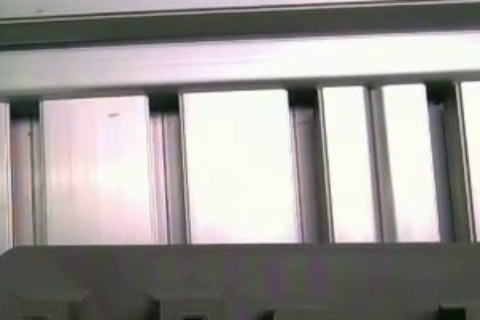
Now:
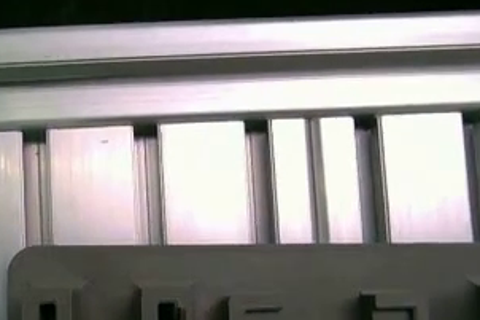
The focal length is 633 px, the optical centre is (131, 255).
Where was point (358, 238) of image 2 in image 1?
[434, 236]
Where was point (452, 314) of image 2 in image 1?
out of view
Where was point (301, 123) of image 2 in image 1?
[359, 92]
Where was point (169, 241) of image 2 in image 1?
[194, 240]
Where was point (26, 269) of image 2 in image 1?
[11, 276]
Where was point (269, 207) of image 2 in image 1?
[319, 199]
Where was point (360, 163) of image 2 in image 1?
[433, 143]
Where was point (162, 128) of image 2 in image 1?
[185, 98]
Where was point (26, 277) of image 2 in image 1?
[11, 286]
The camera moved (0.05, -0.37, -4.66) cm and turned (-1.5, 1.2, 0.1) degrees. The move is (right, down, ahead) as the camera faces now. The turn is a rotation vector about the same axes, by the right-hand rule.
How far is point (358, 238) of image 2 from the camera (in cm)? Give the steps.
Match in image 1: (434, 236)
Lens distortion: small
Without the rotation = (434, 236) rotated by (1.5, -1.2, -0.1) degrees = (418, 219)
Disparity in x = 418 − 358 = 60 px
Pixels from centre = 418 − 131 = 287 px
Depth = (focal length × move right − pixels from centre × move ahead) / disparity = (633 × 0.05 − 287 × (-4.66)) / 60 = (31.65 − (-1337.42)) / 60 = 1369.07 / 60 = 22.8 cm
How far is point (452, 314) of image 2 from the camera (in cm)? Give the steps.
Match in image 1: out of view, so can't triangulate
Depth by eye ≈ 21.5 cm
